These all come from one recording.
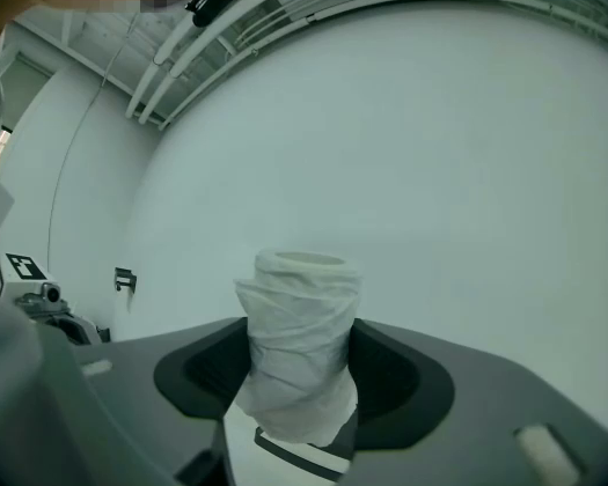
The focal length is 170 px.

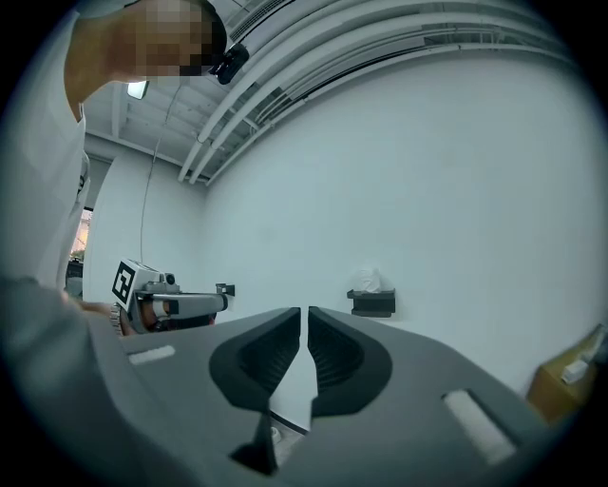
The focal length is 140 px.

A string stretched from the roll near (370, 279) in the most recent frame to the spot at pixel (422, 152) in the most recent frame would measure 64 centimetres.
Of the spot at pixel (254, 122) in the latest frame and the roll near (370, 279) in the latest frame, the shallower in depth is the roll near (370, 279) in the latest frame.
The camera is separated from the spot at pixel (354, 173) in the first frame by 30 centimetres.
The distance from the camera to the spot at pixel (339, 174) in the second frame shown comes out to 74 centimetres.
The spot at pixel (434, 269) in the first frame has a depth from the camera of 21 centimetres.
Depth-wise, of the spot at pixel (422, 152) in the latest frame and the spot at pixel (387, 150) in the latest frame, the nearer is the spot at pixel (422, 152) in the latest frame.
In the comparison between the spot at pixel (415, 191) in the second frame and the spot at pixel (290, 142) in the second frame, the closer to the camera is the spot at pixel (415, 191) in the second frame.
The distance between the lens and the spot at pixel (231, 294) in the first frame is 36 centimetres.
